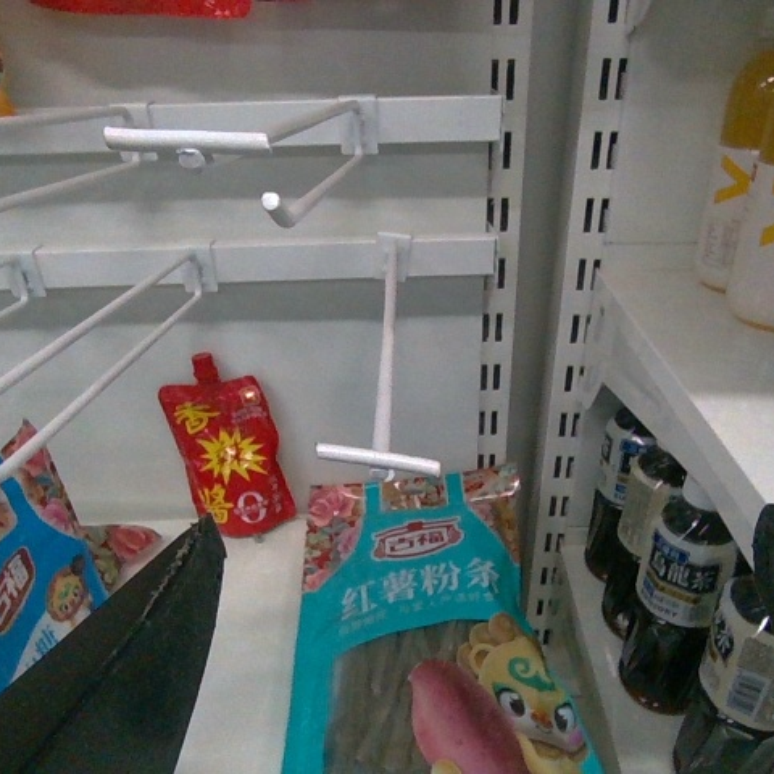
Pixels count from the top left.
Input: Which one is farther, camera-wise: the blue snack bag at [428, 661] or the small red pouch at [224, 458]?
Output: I'd go with the small red pouch.
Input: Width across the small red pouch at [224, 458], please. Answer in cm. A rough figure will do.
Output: Maybe 9 cm.
